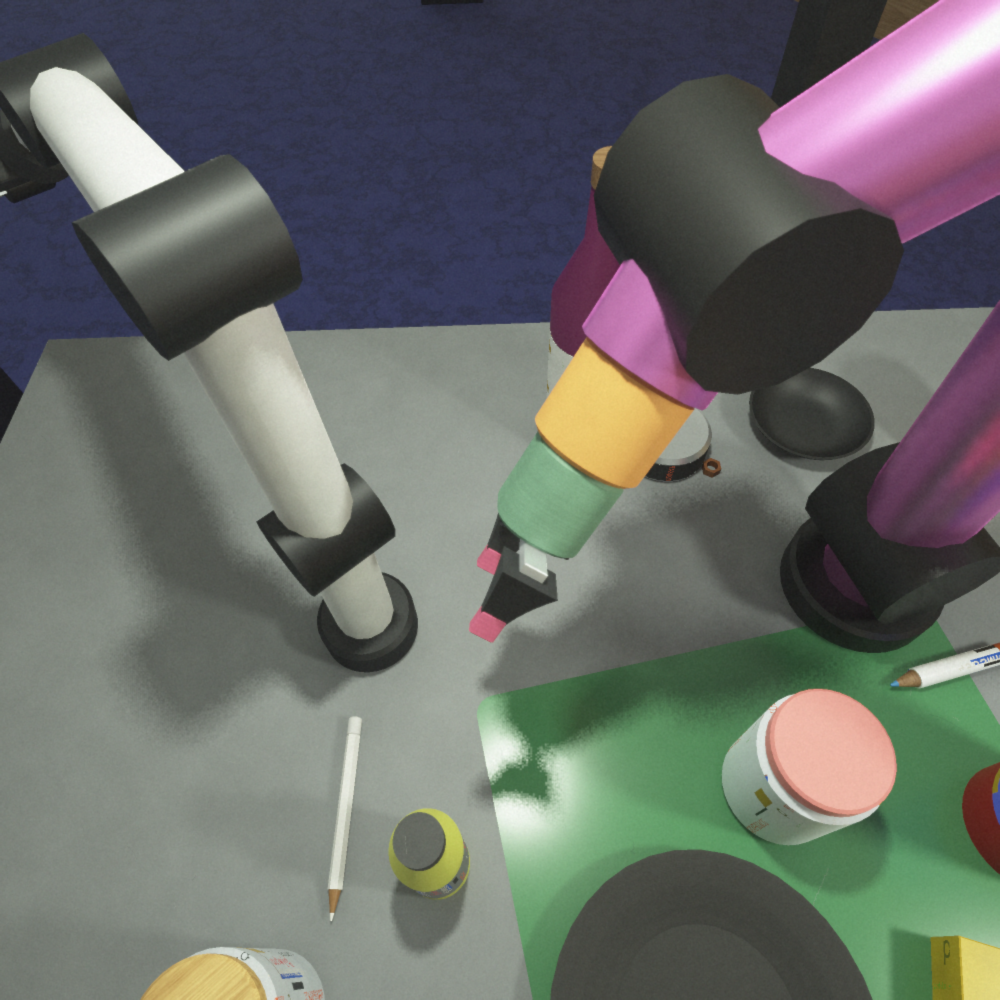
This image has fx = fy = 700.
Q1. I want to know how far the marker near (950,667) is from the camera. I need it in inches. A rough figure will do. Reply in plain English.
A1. About 22 inches.

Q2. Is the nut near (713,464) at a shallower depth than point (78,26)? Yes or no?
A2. Yes.

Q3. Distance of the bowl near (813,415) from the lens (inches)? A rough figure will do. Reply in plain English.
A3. Close to 28 inches.

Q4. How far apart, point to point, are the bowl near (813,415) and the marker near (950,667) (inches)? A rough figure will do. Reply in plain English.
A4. I'd say 11 inches.

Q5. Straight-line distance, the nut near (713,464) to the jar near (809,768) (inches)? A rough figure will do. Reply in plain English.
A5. 13 inches

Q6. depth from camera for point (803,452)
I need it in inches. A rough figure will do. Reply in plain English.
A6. Somewhere near 27 inches.

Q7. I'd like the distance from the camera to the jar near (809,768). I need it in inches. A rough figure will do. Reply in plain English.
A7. I'd estimate 17 inches.

